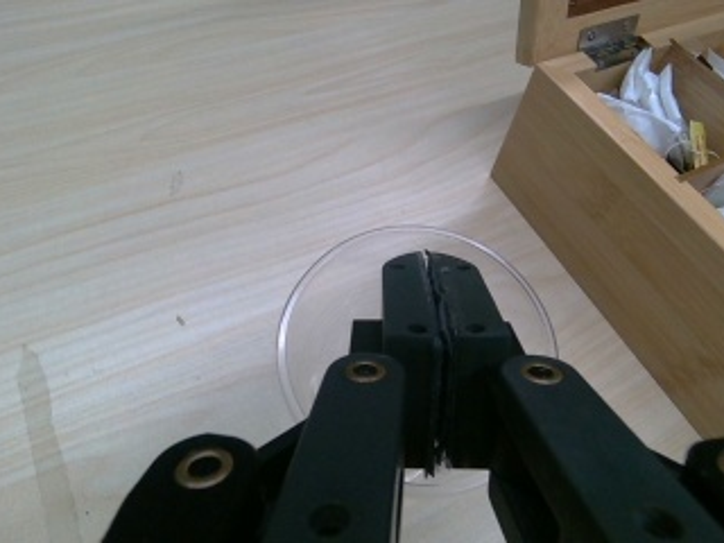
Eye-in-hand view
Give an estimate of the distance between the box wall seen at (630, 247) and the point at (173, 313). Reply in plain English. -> The direct distance between the box wall seen at (630, 247) and the point at (173, 313) works out to 204 millimeters.
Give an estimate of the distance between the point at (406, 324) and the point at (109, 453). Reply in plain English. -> The direct distance between the point at (406, 324) and the point at (109, 453) works out to 161 millimeters.
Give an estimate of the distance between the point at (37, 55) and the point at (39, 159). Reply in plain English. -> The direct distance between the point at (37, 55) and the point at (39, 159) works out to 92 millimeters.
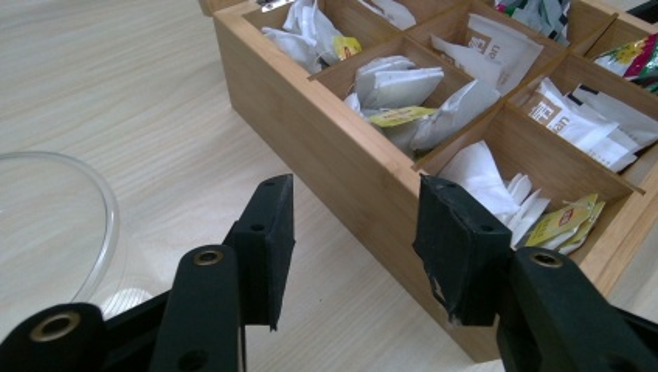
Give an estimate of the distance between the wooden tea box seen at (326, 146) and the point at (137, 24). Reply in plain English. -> The direct distance between the wooden tea box seen at (326, 146) and the point at (137, 24) works out to 257 millimeters.
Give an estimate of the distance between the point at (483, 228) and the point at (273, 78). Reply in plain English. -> The direct distance between the point at (483, 228) and the point at (273, 78) works out to 139 millimeters.
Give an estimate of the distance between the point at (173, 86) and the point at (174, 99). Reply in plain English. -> The direct distance between the point at (173, 86) and the point at (174, 99) works out to 17 millimeters.
